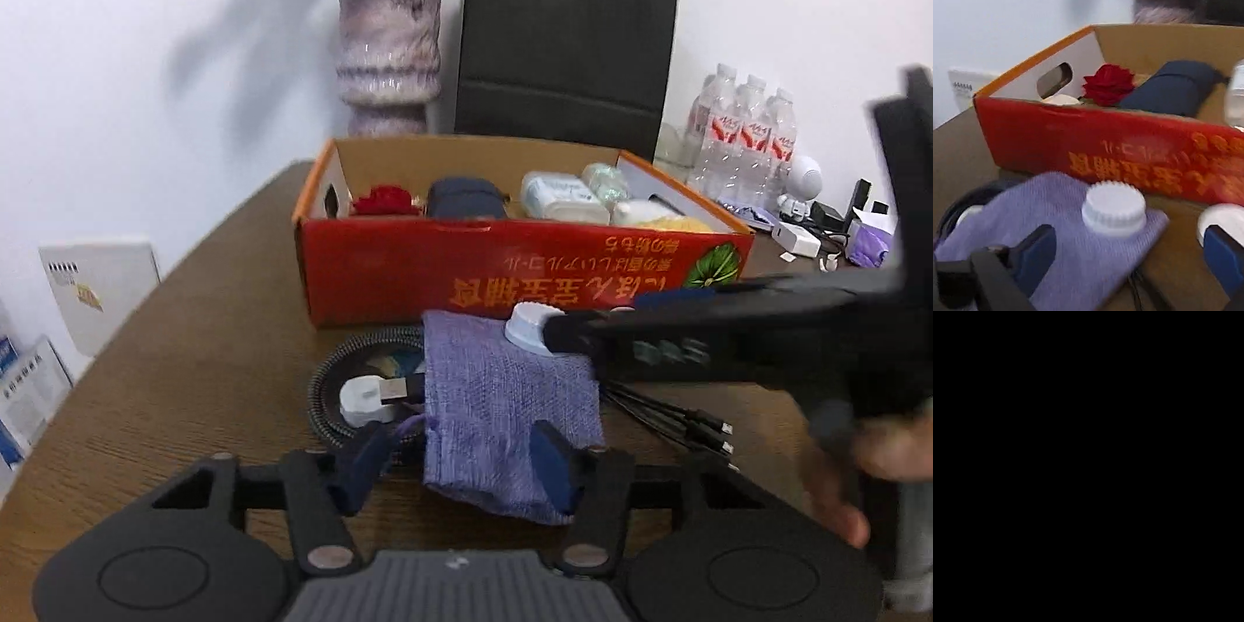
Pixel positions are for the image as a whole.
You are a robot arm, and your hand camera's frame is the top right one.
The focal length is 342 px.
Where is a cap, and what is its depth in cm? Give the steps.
Pixel: (1114, 208)
Edge pixels: (1081, 206), (1145, 211)
Span in the image = √((1145 − 1081)² + (211 − 206)²) = 64 px
Physical span ≈ 3.9 cm
Distance = focal length × physical span ÷ span in the image = 342 × 3.9 ÷ 64 = 20.8 cm
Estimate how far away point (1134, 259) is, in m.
0.186
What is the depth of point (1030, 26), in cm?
76.4
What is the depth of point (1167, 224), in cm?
21.8
